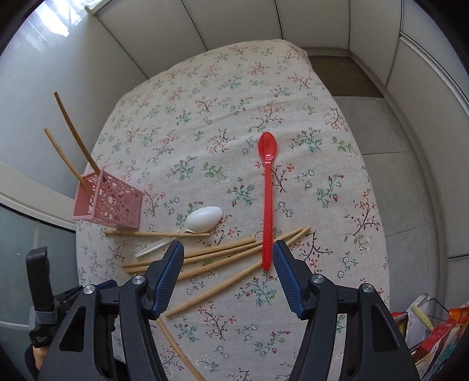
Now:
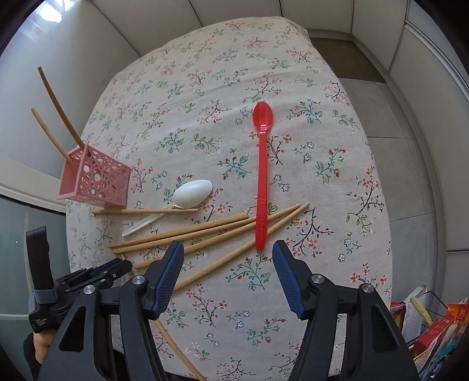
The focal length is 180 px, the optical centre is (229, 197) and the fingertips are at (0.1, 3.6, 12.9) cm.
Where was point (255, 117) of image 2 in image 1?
[261, 147]
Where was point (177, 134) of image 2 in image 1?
[187, 162]
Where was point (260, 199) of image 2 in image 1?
[266, 224]
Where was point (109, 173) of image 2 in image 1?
[122, 198]
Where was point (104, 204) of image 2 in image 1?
[117, 225]
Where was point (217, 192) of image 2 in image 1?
[227, 218]
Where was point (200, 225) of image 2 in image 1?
[211, 248]
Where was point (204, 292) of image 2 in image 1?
[214, 308]
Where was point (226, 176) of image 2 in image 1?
[235, 204]
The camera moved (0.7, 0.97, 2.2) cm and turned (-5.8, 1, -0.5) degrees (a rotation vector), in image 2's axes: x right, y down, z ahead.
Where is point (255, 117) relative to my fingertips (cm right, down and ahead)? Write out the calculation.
Match in image 1: (261, 147)
Lens distortion: too large to triangulate
Estimated depth ≈ 22.3 cm
Right of the camera ≈ 3.6 cm
Down from the camera ≈ -10.9 cm
Offset = (right, down, depth) - fingertips = (3.6, -10.9, 22.3) - (0.1, 3.6, 12.9) = (3.5, -14.5, 9.4) cm
Between the fingers? no
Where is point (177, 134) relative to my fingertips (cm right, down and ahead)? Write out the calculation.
Match in image 1: (187, 162)
Lens distortion: small
Without the rotation = (187, 162) rotated by (5.8, -1, 0.5) degrees = (183, 142)
Parallax in y = 142 - 134 = 8 px, too small to triangulate
Estimated depth ≈ 26.2 cm
Right of the camera ≈ -8.1 cm
Down from the camera ≈ -10.0 cm
Offset = (right, down, depth) - fingertips = (-8.1, -10.0, 26.2) - (0.1, 3.6, 12.9) = (-8.2, -13.6, 13.3) cm
Between the fingers? no
